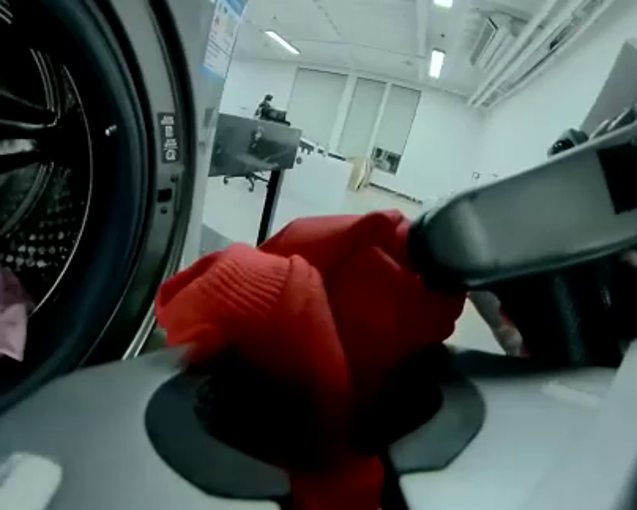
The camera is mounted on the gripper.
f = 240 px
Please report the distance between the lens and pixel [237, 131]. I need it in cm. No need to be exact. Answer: 49 cm
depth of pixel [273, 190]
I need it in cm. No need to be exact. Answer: 84 cm
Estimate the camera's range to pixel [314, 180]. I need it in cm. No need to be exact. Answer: 303 cm
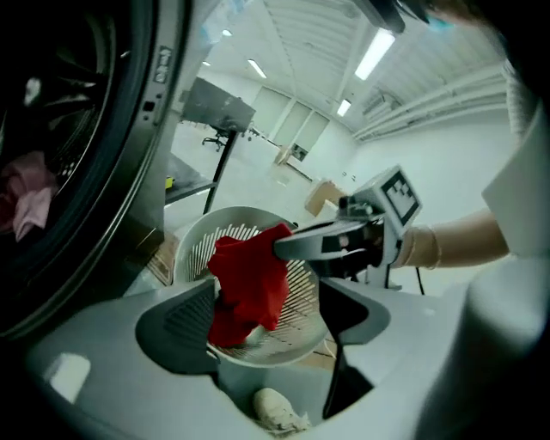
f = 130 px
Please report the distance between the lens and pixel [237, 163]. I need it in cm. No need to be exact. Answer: 237 cm
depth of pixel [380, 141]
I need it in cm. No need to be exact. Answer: 254 cm
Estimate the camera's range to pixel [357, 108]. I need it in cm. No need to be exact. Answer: 249 cm
